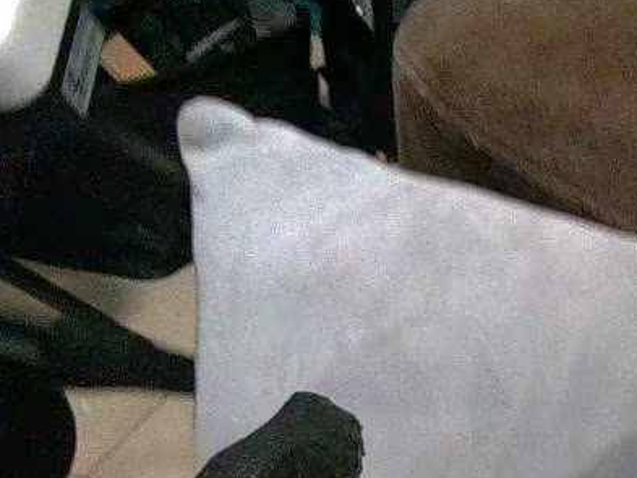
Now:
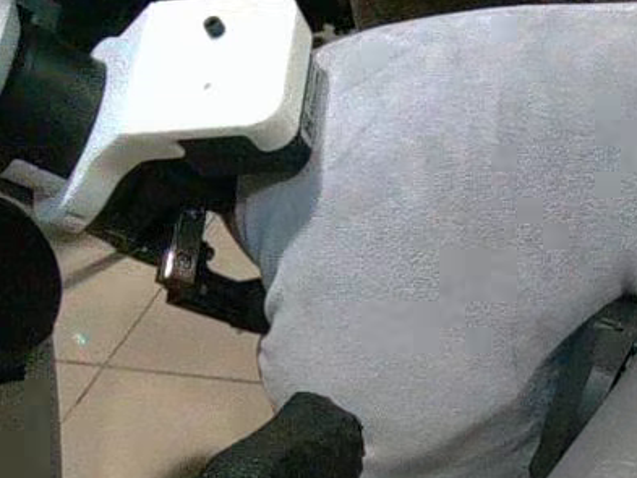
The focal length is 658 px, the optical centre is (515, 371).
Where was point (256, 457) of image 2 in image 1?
on the gripper
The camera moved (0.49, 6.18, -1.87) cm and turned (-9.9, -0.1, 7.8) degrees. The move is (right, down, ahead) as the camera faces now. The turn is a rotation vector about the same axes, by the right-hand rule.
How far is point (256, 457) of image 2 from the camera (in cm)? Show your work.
Match in image 1: it moves with the camera, so can't triangulate
Depth ≈ 7.7 cm
